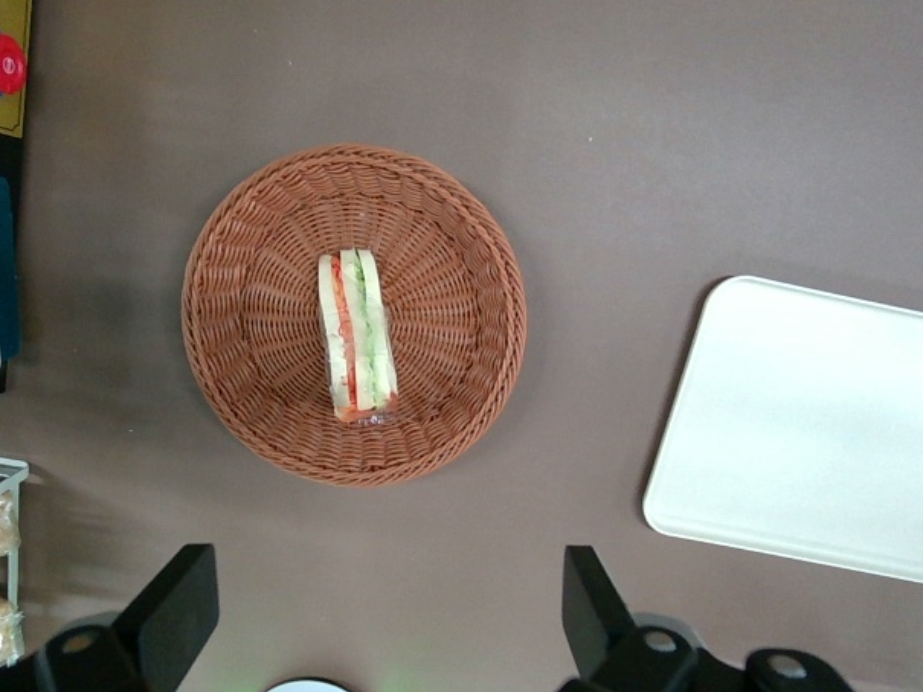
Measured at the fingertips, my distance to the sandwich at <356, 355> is 30.8 centimeters.
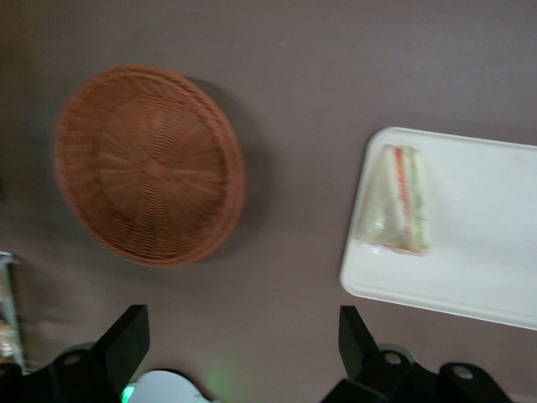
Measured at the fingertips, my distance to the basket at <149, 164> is 40.1 centimeters.
